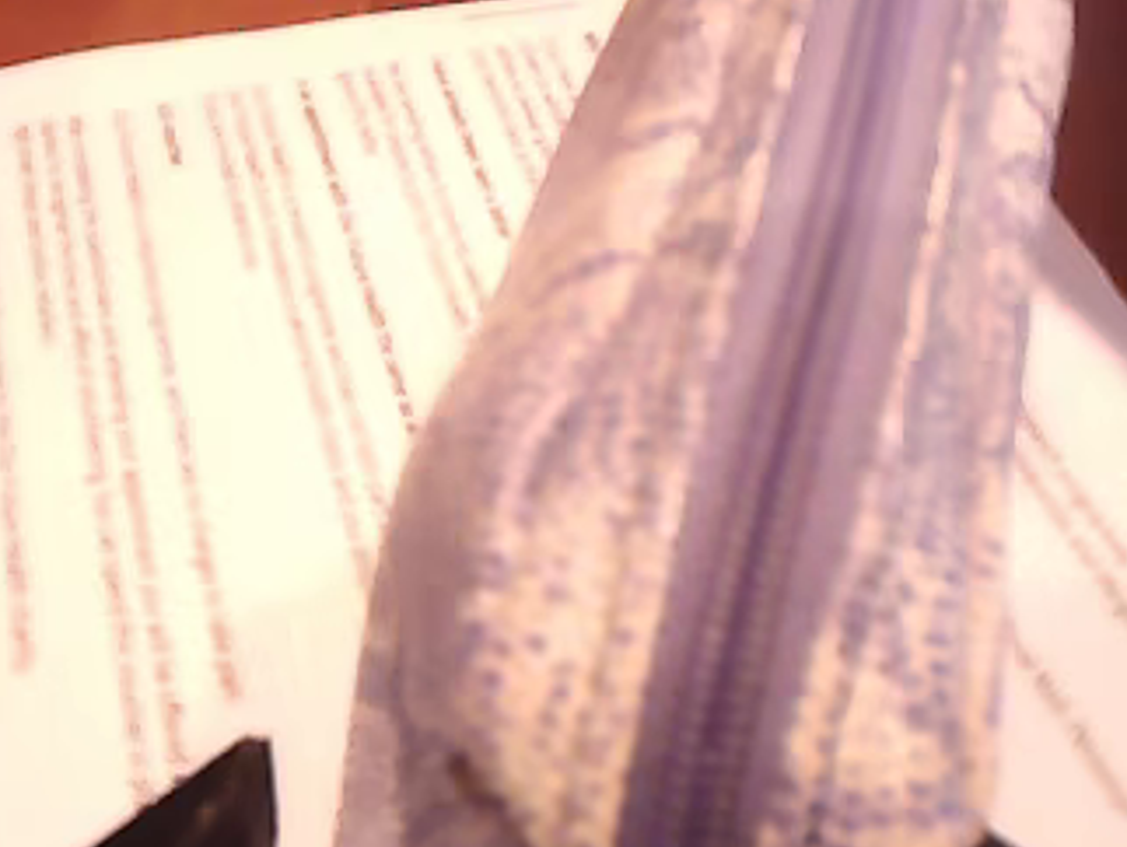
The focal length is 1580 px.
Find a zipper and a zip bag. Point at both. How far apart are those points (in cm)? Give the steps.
Zipper: at (817, 320), depth ~ 11.3 cm
Zip bag: at (670, 750), depth ~ 9.9 cm
Difference in the image plane ~ 3.1 cm
Depth difference = 11.3 - 9.9 = 1.4 cm
Straight-line distance = sqrt(difference in the image plane**2 + depth difference**2) = sqrt(3.1**2 + 1.4**2) = 3.4 cm
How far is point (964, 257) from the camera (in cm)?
11.7
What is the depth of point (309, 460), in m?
0.231
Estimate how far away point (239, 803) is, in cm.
11.8
